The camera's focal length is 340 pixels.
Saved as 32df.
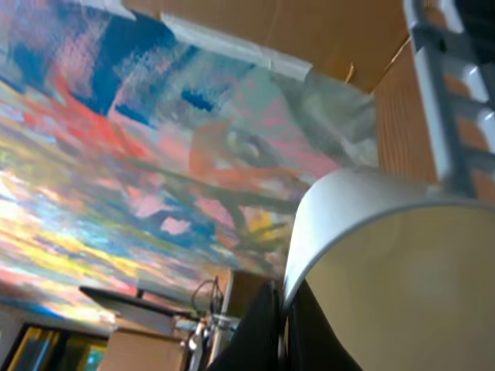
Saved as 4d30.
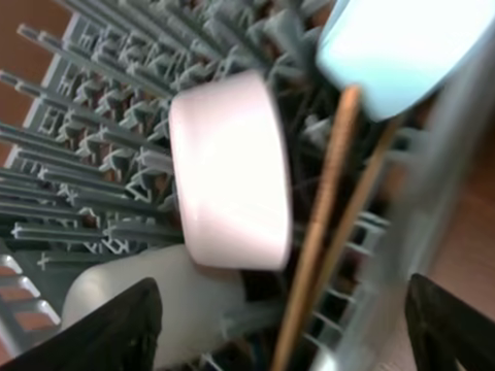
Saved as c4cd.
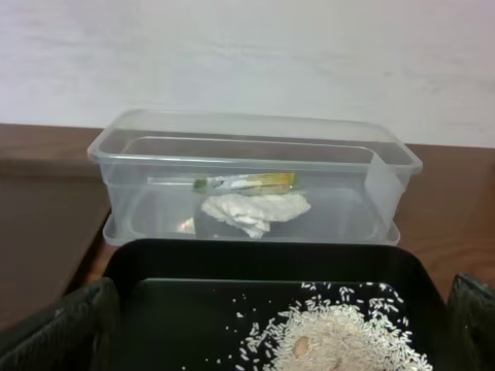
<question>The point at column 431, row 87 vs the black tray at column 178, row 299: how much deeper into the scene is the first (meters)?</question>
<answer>Approx. 0.265 m.</answer>
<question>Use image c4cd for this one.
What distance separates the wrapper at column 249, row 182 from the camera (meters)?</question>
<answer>Approx. 0.389 m.</answer>
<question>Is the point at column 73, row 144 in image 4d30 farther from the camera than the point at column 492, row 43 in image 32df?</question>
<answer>Yep.</answer>
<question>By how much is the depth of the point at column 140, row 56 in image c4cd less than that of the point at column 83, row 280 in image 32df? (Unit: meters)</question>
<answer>1.514 m.</answer>
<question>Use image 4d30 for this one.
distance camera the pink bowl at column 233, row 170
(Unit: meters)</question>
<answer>Approx. 0.154 m.</answer>
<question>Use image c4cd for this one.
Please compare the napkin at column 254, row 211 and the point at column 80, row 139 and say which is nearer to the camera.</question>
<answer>The napkin at column 254, row 211.</answer>
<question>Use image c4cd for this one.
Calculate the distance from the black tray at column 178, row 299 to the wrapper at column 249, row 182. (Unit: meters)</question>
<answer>Approx. 0.149 m.</answer>
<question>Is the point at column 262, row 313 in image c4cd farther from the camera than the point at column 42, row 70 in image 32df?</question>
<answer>Nope.</answer>
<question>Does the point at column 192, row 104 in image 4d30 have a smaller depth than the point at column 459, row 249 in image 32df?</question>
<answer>Nope.</answer>
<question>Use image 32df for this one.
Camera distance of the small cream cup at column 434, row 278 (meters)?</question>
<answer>Approx. 0.129 m.</answer>
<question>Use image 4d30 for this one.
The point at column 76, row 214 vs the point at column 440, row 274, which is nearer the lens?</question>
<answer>The point at column 440, row 274.</answer>
